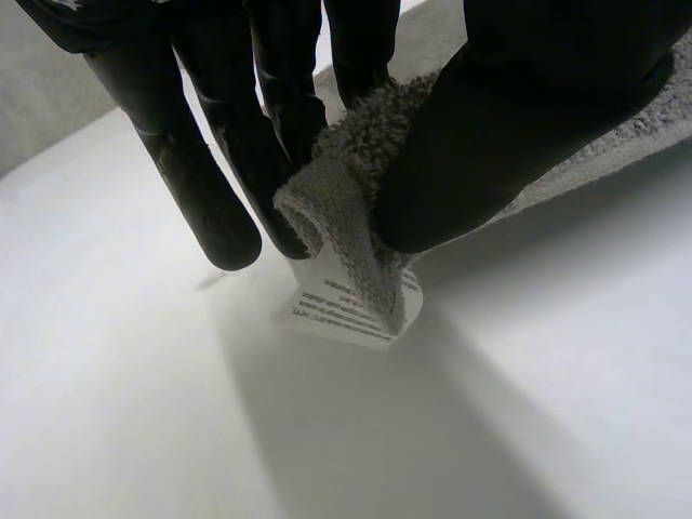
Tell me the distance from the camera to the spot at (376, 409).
~15.9 cm

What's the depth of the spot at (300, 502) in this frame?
~14.7 cm

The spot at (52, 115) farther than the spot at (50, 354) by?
~38.4 cm

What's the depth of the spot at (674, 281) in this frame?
~15.0 cm

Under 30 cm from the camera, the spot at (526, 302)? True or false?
True

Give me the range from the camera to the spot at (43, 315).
~29.6 cm

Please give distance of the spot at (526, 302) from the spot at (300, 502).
~11.2 cm

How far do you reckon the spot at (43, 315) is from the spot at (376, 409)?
~26.4 cm

